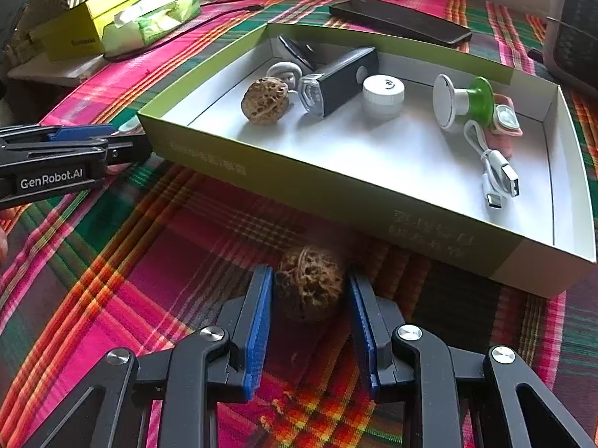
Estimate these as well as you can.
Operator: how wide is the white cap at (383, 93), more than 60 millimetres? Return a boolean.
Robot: False
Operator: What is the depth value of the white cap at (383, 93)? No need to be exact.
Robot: About 0.18 metres from the camera.
